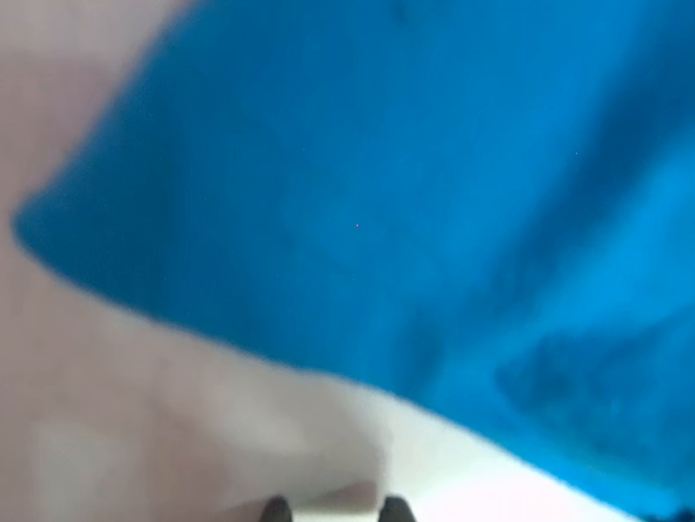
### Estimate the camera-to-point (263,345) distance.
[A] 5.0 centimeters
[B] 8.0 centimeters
[B] 8.0 centimeters

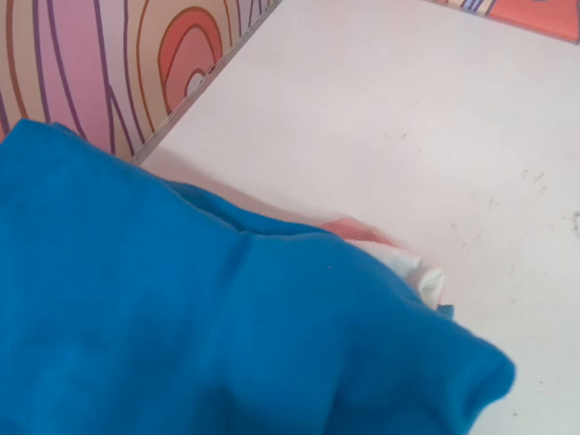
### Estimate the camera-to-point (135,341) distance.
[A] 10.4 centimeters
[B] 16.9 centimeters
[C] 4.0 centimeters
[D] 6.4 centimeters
[B] 16.9 centimeters

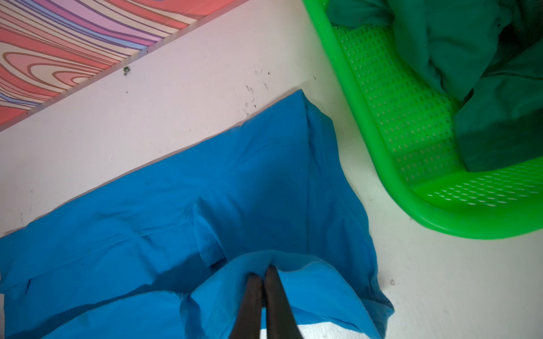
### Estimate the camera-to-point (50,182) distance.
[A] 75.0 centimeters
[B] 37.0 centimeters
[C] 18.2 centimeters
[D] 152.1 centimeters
[B] 37.0 centimeters

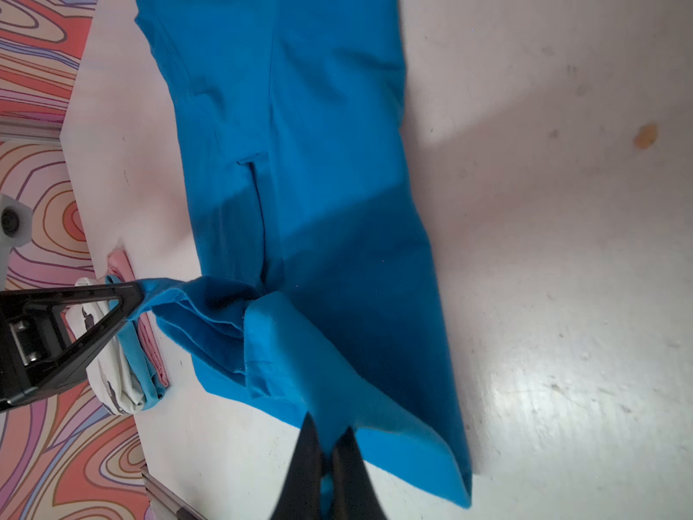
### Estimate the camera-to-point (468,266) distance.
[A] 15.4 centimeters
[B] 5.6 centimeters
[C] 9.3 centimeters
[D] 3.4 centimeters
[A] 15.4 centimeters

